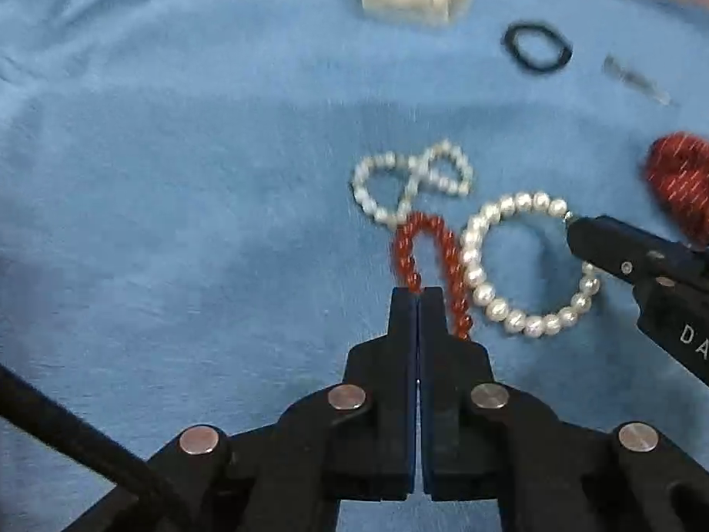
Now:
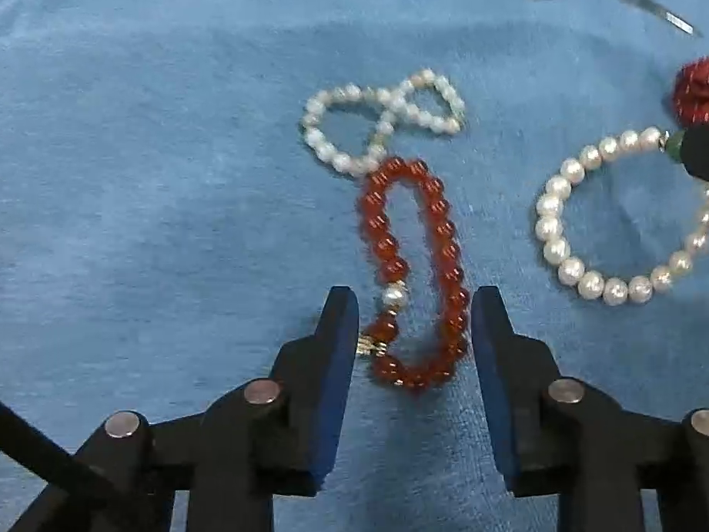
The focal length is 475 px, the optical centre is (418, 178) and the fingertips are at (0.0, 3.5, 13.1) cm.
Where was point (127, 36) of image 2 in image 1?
[197, 93]
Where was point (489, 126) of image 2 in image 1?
[492, 190]
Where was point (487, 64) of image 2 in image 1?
[493, 137]
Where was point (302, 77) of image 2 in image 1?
[349, 145]
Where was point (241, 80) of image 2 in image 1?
[300, 143]
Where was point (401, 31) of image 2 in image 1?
[425, 108]
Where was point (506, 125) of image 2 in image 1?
[506, 190]
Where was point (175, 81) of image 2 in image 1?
[245, 139]
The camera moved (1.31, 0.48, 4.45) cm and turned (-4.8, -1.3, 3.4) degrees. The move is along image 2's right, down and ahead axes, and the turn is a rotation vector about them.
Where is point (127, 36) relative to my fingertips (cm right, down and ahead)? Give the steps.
Match in image 1: (197, 93)
Lens distortion: too large to triangulate
Estimated depth ≈ 14.5 cm
Right of the camera ≈ -10.7 cm
Down from the camera ≈ -5.2 cm
From the fingertips = (right, down, depth) - fingertips = (-10.7, -5.2, 14.5) - (0.0, 3.5, 13.1) = (-10.7, -8.7, 1.4) cm
Between the fingers? no
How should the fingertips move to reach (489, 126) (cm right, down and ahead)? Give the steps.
Match in image 1: (492, 190)
Lens distortion: too large to triangulate
Estimated depth ≈ 17.8 cm
Right of the camera = (x - centre x) · depth / focal length = (489 - 418) · 17.8 / 475 = 2.7 cm
Down from the camera = (y - centre y) · depth / focal length = (126 - 178) · 17.8 / 475 = -1.9 cm
From the fingertips = (right, down, depth) - fingertips = (2.7, -1.9, 17.8) - (0.0, 3.5, 13.1) = (2.7, -5.4, 4.7) cm
Between the fingers? no
